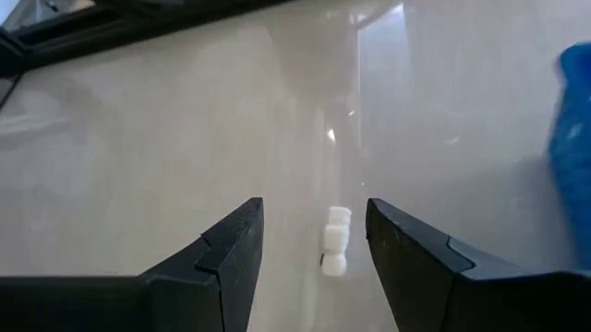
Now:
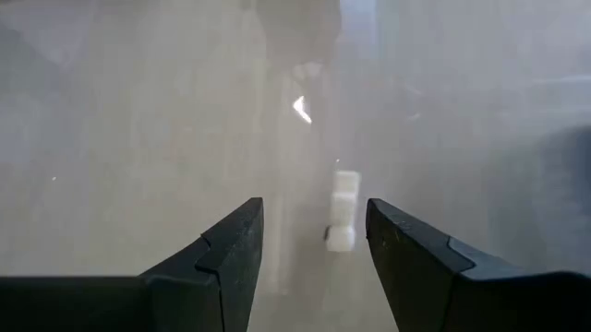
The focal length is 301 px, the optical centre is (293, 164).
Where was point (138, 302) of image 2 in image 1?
on the gripper
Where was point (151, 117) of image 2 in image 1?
[183, 161]
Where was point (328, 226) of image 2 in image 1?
[322, 253]
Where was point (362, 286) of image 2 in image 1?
[351, 306]
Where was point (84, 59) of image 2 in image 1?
[133, 113]
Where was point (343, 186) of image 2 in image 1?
[335, 220]
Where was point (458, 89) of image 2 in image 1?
[439, 131]
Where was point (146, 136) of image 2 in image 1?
[179, 176]
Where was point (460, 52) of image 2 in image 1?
[442, 97]
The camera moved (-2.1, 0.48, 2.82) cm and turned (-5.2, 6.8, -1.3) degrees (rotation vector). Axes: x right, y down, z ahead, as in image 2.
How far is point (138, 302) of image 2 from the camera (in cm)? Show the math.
Same point in image 1: it moves with the camera, so can't triangulate
Estimated depth ~ 3.4 cm
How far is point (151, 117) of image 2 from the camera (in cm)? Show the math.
Same point in image 1: (183, 161)
Lens distortion: small
Without the rotation = (183, 161) rotated by (5.2, -6.8, 1.3) degrees = (140, 130)
Shift in y = 130 - 117 = 13 px
Pixels from centre = 130 - 164 = -34 px
Depth = (focal length * move down - pixels from centre * move ahead) / shift = (301 * 0.48 - (-34) * 2.82) / 13 = (144.48 - (-95.88)) / 13 = 240.36 / 13 = 18.5 cm
